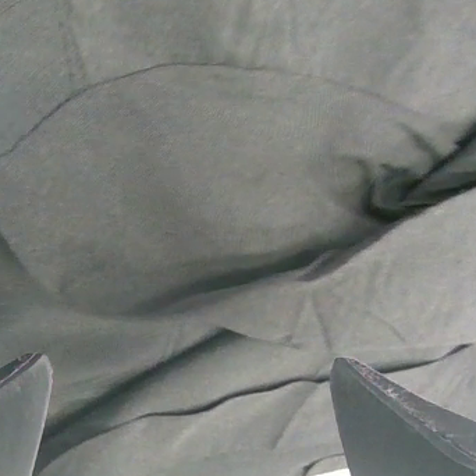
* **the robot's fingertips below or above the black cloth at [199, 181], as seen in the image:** below
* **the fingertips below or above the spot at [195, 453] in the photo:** above
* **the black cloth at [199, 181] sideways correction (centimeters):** right by 0.3
